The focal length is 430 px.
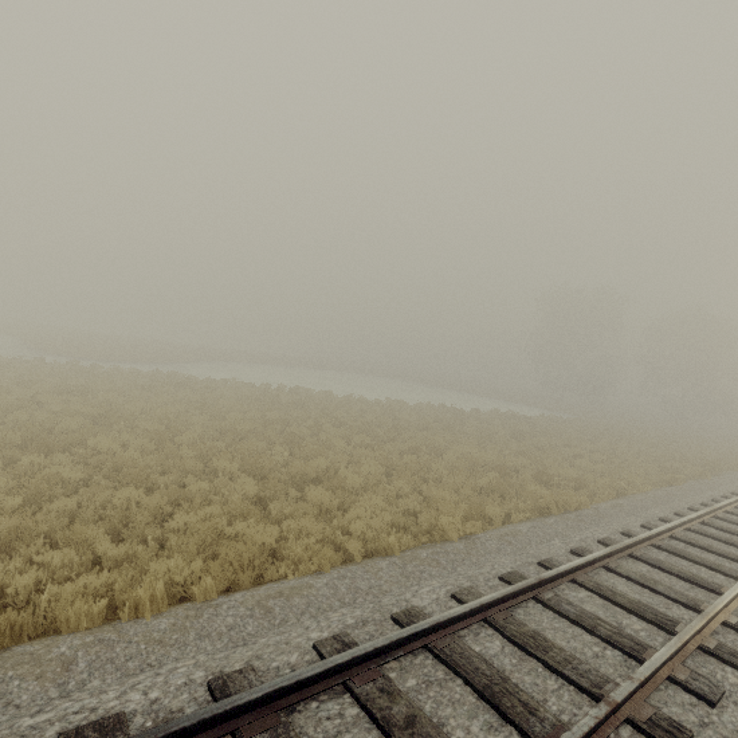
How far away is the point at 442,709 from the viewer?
3946mm

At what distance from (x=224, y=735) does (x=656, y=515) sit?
11.3 metres

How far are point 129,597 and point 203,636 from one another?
44.3 inches

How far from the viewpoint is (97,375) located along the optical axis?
68.7 feet

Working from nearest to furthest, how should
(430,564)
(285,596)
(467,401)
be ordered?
(285,596), (430,564), (467,401)

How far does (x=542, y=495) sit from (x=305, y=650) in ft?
28.5

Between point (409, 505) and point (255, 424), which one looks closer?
point (409, 505)

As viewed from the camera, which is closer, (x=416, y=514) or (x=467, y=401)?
(x=416, y=514)

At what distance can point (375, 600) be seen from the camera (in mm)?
5578

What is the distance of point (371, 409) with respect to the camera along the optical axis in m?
23.3

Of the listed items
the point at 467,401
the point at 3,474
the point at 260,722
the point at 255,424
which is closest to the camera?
the point at 260,722

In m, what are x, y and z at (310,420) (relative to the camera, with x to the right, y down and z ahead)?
(-2.39, 2.11, 17.23)

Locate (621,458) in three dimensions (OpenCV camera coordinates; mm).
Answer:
(11419, 4079, 20200)

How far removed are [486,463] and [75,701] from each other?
519 inches

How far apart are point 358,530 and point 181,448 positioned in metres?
5.47

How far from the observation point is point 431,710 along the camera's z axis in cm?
391

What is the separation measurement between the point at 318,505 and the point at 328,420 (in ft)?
29.6

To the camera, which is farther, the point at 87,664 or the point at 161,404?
the point at 161,404

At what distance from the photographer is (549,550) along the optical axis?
7859mm
